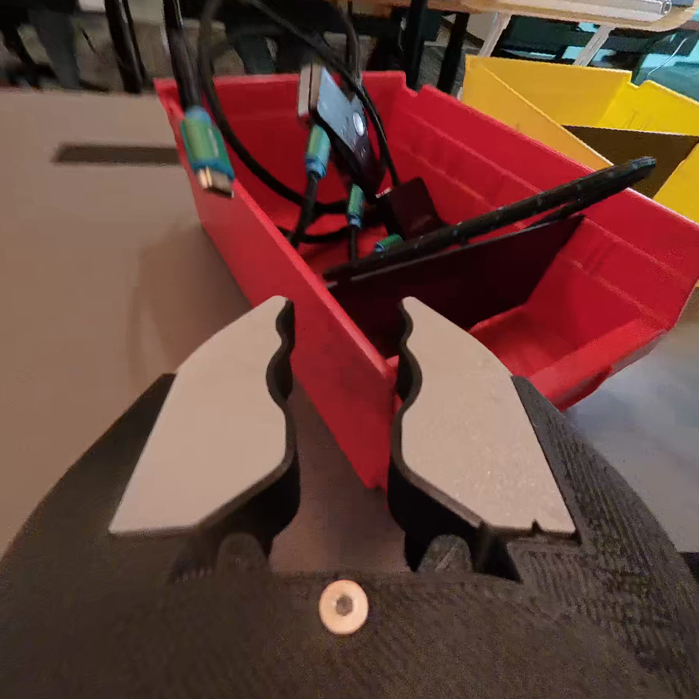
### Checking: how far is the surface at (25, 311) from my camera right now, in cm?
25.5 cm

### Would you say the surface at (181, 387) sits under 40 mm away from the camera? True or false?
False

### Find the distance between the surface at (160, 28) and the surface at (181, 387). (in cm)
435.8 cm

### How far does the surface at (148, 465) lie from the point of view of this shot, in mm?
72 mm

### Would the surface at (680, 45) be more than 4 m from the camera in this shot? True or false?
False

